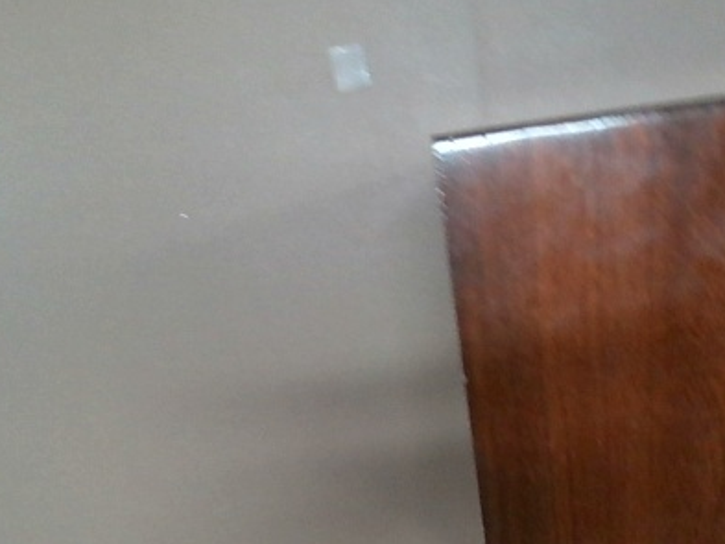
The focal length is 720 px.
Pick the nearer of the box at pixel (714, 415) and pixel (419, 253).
box at pixel (714, 415)
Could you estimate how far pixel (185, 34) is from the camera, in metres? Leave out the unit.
0.544
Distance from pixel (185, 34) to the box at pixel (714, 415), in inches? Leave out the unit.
17.2
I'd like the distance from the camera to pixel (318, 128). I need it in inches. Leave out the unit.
21.2
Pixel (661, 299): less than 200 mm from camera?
No
